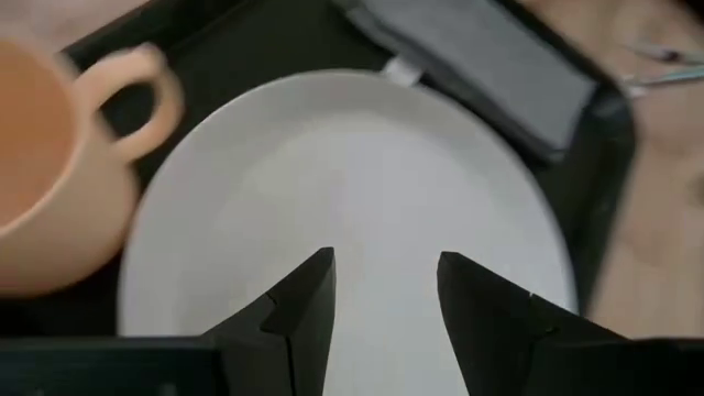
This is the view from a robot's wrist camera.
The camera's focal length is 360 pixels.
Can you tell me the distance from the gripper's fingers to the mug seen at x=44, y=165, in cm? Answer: I'd put it at 20 cm.
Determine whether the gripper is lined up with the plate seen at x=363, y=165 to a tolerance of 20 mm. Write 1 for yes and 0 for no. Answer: 1
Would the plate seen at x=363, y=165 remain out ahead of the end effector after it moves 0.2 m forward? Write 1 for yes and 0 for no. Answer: 0
